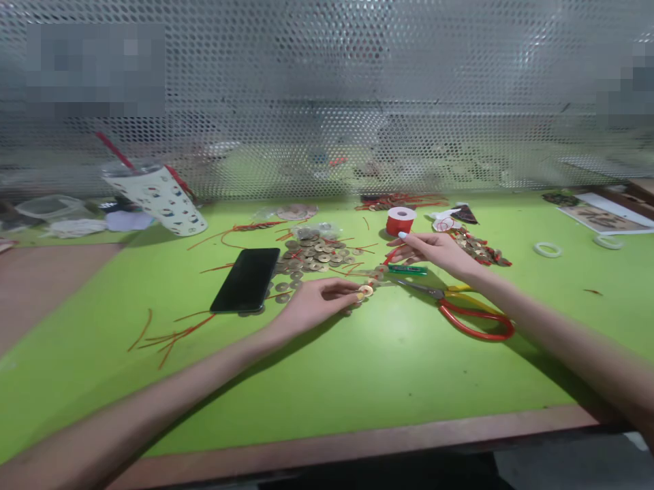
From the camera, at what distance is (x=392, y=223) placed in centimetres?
44.6

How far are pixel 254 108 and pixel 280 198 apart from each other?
2.177ft

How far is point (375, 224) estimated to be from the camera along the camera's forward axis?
504 mm

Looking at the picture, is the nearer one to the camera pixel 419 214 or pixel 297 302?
pixel 297 302

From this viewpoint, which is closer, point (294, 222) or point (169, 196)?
point (169, 196)

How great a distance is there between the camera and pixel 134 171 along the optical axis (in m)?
0.408

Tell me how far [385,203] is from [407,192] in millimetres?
104

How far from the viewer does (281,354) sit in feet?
0.871

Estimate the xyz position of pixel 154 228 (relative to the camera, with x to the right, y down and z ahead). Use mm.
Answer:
(-378, -51, 548)

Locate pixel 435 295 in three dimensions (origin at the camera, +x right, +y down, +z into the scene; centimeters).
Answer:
(17.4, 10.8, 32.1)

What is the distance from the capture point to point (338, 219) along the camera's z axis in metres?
0.529

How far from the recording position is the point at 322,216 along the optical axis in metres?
0.542

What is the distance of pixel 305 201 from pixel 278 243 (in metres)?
0.216

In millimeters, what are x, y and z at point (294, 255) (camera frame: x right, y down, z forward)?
(-59, 25, 437)

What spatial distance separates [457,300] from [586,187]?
767mm

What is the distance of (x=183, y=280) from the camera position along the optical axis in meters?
0.420

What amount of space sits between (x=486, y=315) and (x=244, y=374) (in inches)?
13.11

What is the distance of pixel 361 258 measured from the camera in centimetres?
41.5

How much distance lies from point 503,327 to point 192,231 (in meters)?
0.625

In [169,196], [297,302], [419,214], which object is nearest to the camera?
[297,302]

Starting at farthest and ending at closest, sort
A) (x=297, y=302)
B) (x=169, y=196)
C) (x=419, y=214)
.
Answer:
(x=419, y=214), (x=169, y=196), (x=297, y=302)

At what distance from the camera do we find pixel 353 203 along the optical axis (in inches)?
22.83
